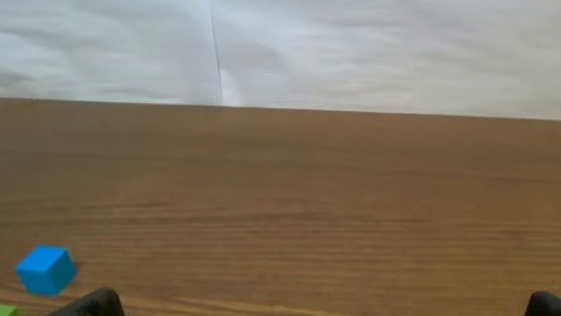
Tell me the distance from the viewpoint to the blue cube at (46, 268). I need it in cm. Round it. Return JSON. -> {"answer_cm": 33}
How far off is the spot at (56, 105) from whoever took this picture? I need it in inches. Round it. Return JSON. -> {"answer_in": 28}
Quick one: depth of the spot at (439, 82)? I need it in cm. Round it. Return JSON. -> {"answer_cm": 59}
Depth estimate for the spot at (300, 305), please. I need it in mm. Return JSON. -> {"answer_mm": 312}
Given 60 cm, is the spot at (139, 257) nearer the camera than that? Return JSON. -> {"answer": true}
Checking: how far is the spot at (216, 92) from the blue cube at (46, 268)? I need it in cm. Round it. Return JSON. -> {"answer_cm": 40}
